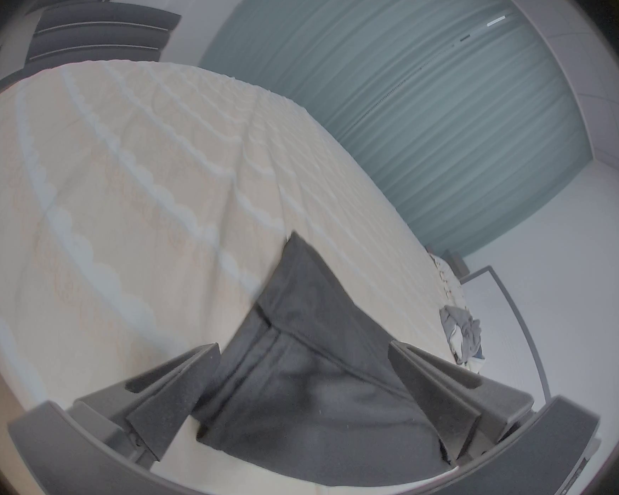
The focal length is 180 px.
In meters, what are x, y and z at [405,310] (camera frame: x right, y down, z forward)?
(0.209, 0.135, 0.360)

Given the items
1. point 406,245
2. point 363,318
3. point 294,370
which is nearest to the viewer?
point 294,370

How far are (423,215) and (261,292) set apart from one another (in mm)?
1828

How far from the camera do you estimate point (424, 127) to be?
1.17 m

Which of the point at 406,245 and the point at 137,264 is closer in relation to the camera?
the point at 137,264

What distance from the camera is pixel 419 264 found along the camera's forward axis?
2.623ft

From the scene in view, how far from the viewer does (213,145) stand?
7.72 inches

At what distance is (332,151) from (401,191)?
1.04 m

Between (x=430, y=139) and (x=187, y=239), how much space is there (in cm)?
175.3

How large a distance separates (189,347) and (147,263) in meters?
0.06

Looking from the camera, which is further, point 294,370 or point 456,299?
point 456,299

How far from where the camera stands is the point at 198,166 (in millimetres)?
164

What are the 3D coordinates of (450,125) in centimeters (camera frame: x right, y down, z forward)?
(112.5, -97.8, 109.0)

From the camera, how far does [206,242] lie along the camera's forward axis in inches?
5.13

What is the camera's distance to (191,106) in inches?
8.20

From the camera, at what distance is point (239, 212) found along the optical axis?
176 mm

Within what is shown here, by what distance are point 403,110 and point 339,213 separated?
1.44m

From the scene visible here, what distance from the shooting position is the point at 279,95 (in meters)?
0.79

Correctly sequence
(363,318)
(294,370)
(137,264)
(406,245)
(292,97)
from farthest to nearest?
(292,97), (406,245), (363,318), (294,370), (137,264)

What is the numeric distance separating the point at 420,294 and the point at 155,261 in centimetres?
63.6

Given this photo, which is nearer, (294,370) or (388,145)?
(294,370)

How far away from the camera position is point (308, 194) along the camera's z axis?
0.31 m

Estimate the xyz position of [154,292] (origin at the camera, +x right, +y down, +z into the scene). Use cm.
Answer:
(-9.3, 2.6, 8.8)
